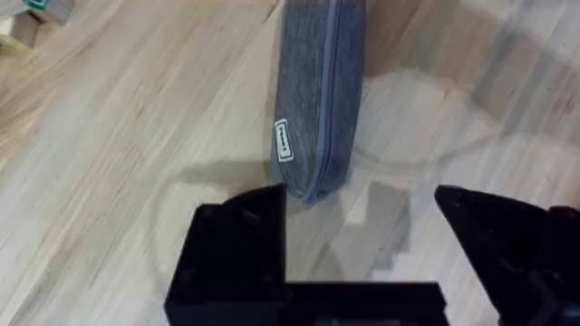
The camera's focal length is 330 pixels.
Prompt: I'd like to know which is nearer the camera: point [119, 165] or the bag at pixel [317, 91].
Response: The bag at pixel [317, 91].

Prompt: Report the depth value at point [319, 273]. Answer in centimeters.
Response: 33.3 centimeters.

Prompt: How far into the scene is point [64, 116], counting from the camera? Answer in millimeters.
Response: 333 millimeters.

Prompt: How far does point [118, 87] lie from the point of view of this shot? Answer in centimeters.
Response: 33.9 centimeters.

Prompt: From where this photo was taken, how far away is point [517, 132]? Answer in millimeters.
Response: 363 millimeters.

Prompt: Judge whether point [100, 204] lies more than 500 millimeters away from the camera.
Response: No.

